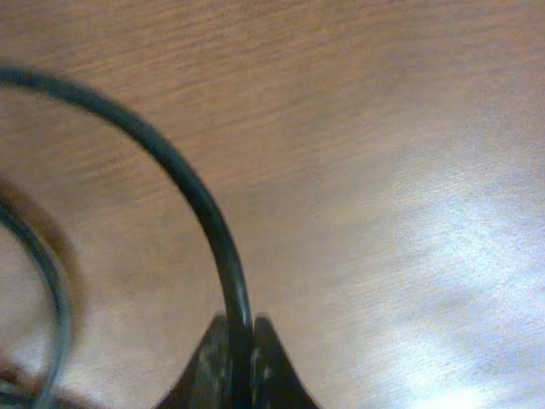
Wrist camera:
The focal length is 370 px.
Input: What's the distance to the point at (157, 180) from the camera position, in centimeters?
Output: 13.5 cm
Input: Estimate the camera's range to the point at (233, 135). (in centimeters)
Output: 13.7 cm
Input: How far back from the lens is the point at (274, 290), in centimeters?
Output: 15.2 cm
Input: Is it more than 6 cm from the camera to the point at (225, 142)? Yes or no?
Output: Yes
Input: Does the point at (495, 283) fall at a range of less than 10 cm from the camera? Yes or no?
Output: No
